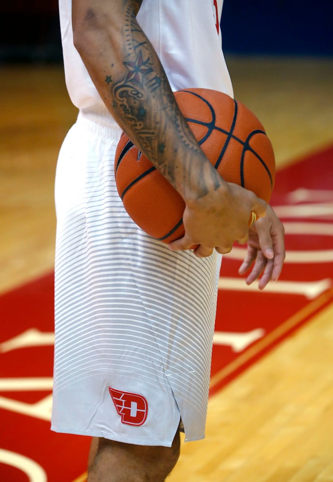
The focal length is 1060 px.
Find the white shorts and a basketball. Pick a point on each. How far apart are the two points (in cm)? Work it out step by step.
White shorts: pixel (124, 309), depth ≈ 162.0 cm
Basketball: pixel (218, 146), depth ≈ 155.2 cm
Offset in the image plane ≈ 28.1 cm
Depth offset = 162.0 - 155.2 = 6.8 cm
Straight-line distance = sqrt(offset in the image plane^2 + depth offset^2) = sqrt(28.1^2 + 6.8^2) = 28.9 cm
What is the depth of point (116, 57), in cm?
144.9
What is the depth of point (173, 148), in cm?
144.0
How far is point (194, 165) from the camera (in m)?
1.436
